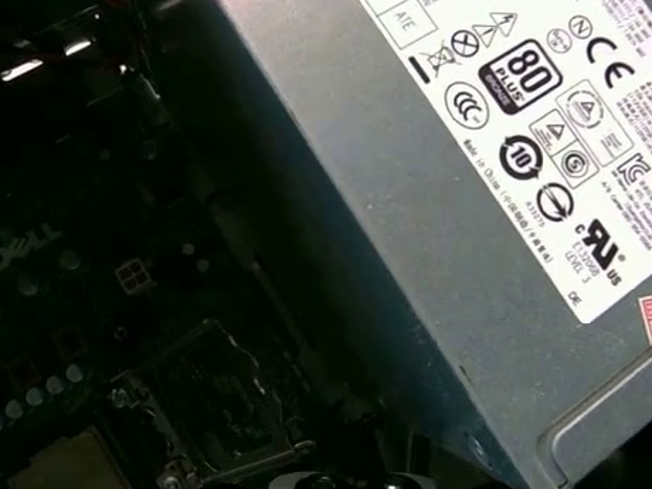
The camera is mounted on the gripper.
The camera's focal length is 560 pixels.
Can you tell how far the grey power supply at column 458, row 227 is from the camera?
8.1 cm
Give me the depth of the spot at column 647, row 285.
8.4 cm
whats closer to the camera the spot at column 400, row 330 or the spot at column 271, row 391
the spot at column 400, row 330
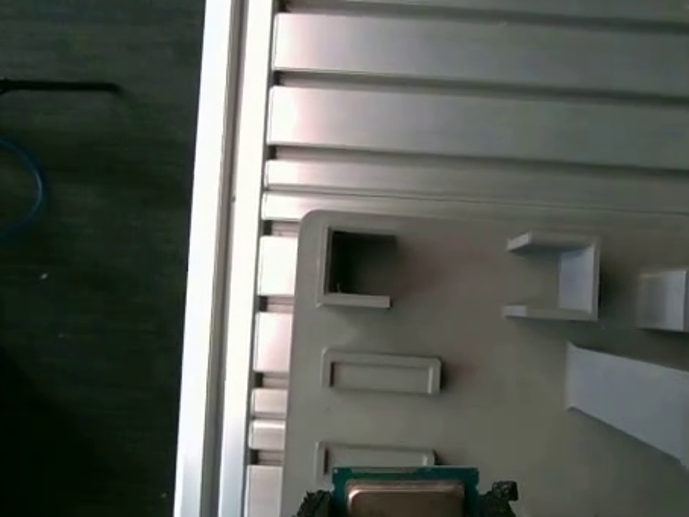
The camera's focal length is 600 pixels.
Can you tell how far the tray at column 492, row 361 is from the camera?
30.4 cm
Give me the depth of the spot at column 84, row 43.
122.5 cm
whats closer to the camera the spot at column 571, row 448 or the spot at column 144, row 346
the spot at column 571, row 448
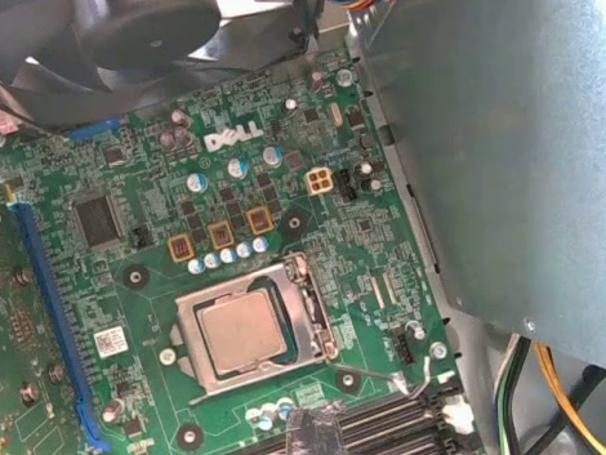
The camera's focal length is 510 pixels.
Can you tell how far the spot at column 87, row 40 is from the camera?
12.0 cm
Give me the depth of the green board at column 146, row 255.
22.5 cm
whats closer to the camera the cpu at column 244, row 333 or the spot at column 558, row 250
the spot at column 558, row 250
